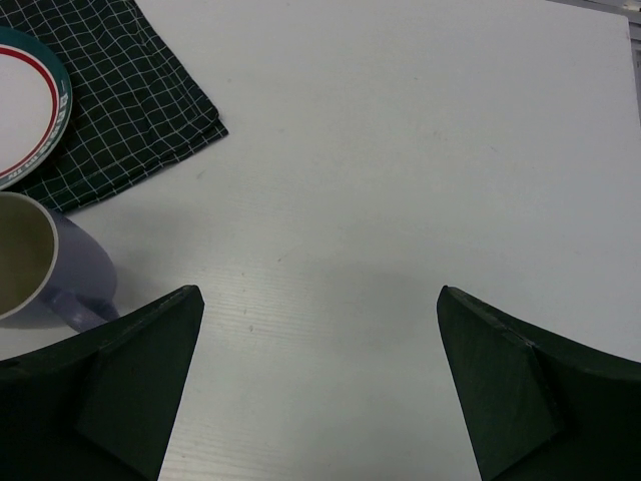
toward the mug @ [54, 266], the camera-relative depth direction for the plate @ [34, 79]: closer
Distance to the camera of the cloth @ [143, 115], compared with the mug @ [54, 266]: farther.
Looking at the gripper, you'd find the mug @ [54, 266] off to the left in this shot.
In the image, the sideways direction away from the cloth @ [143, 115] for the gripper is right.
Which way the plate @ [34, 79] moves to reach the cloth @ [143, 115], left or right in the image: right.
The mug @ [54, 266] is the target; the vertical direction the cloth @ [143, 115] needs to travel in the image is down.
